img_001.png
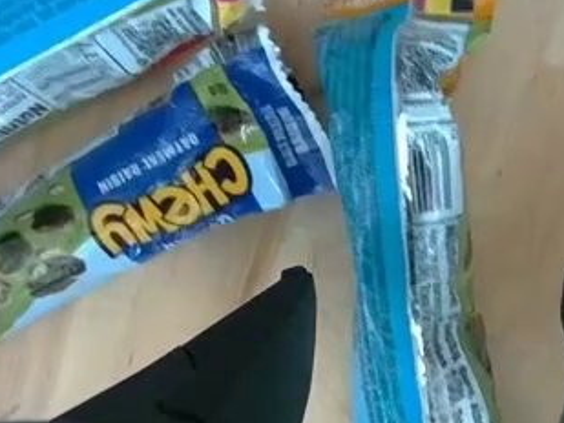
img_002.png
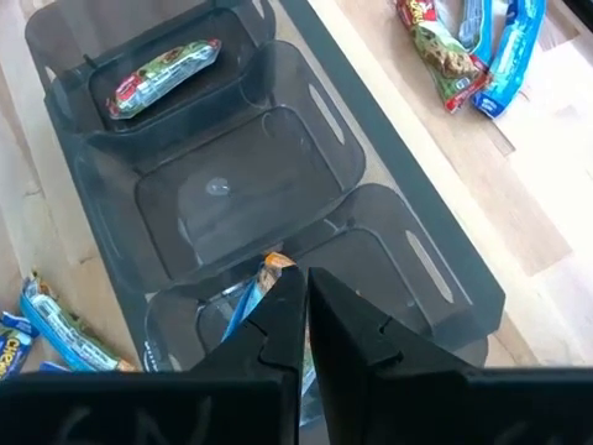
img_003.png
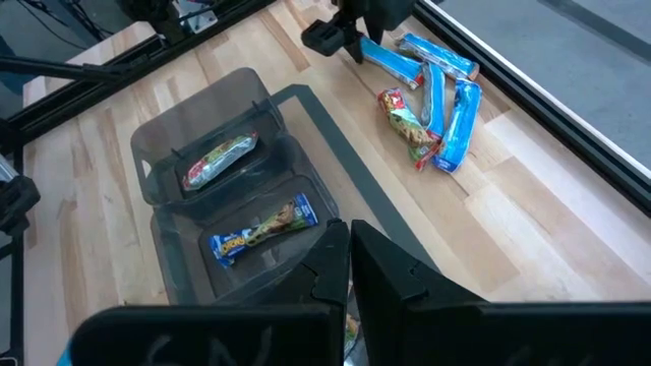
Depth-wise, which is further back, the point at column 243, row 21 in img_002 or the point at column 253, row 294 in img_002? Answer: point at column 243, row 21 in img_002
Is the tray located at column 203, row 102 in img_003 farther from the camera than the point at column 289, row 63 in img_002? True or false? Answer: true
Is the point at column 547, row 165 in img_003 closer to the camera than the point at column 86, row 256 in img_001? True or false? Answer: false
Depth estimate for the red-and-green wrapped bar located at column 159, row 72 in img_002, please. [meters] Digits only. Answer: 0.374
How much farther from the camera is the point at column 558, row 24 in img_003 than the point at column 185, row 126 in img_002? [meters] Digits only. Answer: 1.134
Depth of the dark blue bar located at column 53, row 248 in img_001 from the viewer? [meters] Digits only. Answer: 0.132
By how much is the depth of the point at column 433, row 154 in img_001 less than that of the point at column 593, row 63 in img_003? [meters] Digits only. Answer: 1.255
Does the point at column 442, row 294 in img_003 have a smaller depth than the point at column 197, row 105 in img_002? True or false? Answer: true
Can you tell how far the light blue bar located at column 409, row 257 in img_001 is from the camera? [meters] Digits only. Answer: 0.114
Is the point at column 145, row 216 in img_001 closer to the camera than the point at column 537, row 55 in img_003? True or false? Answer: true
